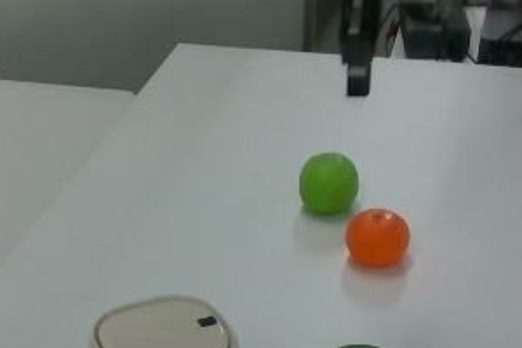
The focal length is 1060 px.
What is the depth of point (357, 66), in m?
1.036
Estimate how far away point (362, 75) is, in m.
1.040
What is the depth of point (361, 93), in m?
1.054
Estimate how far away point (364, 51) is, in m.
0.992
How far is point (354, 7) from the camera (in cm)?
97.4
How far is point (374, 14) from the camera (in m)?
0.996
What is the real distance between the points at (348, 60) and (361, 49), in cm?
2.7
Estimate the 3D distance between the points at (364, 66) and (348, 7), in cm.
7.6
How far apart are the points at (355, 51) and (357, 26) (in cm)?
3.1
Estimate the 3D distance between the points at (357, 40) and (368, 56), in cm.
2.9
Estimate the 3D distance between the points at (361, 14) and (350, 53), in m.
0.039
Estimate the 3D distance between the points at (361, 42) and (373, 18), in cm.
3.9
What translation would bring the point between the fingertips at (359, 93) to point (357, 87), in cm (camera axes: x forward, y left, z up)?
-1.6, 0.5, 0.2
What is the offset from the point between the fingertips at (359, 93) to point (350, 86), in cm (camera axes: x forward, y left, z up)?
-1.6, 1.2, 0.3
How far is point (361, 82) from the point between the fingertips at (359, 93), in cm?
2.3
